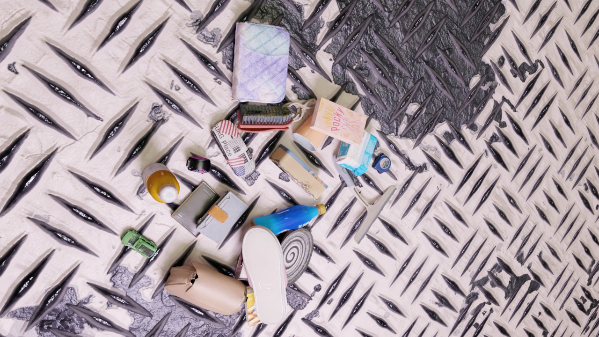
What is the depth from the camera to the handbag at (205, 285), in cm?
110.5
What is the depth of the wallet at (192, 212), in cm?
111.8
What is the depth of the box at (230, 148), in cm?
111.6
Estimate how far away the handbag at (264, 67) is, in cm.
108.3
